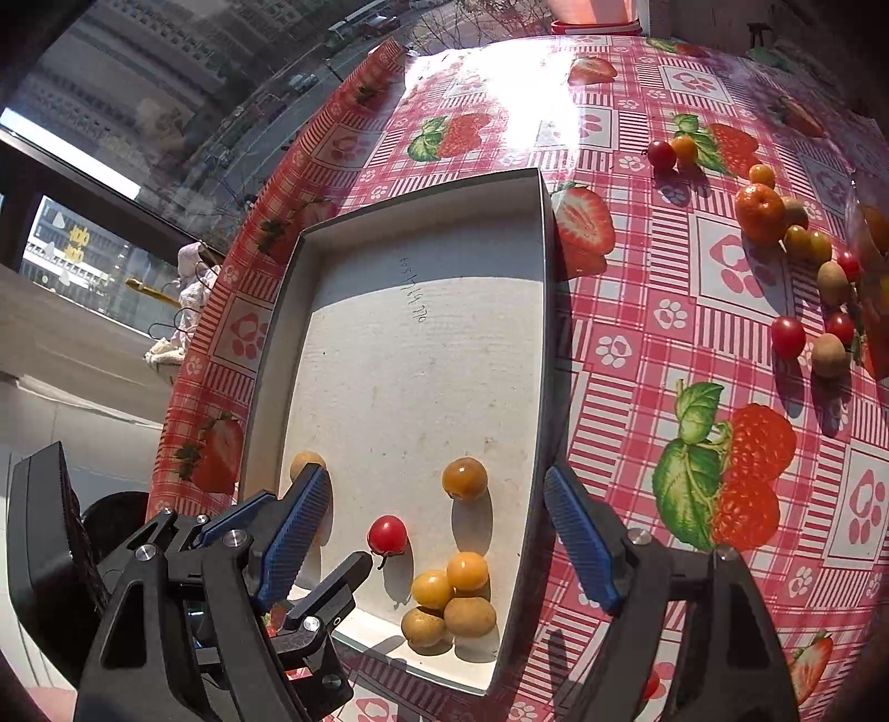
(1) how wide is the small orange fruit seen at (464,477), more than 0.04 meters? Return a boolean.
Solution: false
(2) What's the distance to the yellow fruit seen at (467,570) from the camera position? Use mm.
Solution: I'd say 149 millimeters.
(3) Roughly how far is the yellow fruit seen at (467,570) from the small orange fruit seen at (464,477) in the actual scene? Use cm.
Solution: Roughly 4.8 centimeters in a straight line.
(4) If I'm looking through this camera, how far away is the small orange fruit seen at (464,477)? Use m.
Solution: Approximately 0.158 meters.
